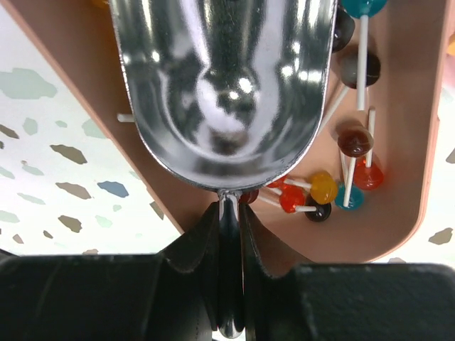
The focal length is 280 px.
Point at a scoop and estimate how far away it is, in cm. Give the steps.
Position in the image: (225, 74)
Opposite edges: (134, 121), (320, 121)
Size in pixels = 320 - 134 = 186 px
Real size ~ 6.3 cm
Distance = focal length * real size / size in pixels = 280 * 6.3 / 186 = 9.5 cm
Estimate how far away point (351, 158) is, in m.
0.139
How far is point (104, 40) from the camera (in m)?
0.104
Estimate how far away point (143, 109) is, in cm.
9.2
